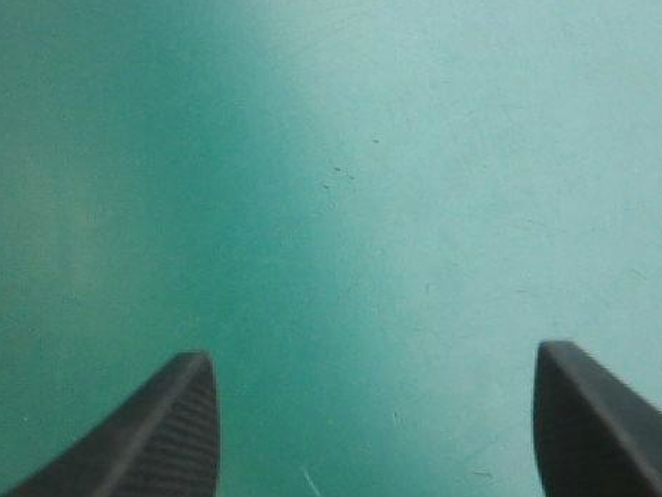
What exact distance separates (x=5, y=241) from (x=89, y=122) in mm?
88

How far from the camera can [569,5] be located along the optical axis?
0.41 meters

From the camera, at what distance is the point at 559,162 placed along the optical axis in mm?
384

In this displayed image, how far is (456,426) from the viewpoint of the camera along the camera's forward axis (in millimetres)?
351

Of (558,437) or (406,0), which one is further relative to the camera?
(406,0)

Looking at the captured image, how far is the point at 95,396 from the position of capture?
0.39 metres

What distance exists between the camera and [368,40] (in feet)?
1.42

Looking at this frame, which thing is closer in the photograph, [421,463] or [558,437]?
[558,437]

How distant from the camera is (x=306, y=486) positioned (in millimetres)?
356

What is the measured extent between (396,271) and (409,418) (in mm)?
77

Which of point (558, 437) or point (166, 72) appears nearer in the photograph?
point (558, 437)

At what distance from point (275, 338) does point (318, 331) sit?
0.077 ft

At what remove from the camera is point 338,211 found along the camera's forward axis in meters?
0.40

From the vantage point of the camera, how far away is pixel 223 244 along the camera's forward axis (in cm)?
40.7

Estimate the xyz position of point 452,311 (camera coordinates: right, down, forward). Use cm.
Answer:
(6.4, 3.3, 36.9)

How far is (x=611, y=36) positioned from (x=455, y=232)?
15.2 cm

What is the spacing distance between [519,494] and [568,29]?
261 millimetres

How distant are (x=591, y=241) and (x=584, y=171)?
0.04 metres

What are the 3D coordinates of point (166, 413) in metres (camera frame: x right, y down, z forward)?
(-0.022, 0.022, 0.098)

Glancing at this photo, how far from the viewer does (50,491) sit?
81mm

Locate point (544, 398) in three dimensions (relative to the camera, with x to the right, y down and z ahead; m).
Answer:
(0.033, 0.024, 0.111)
